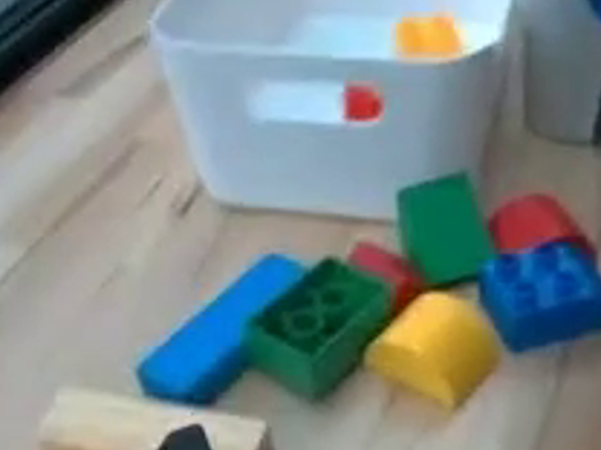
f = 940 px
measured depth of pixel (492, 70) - 14 inches.
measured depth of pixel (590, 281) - 13 inches.
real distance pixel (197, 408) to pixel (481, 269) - 5 inches.
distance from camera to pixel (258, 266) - 14 inches.
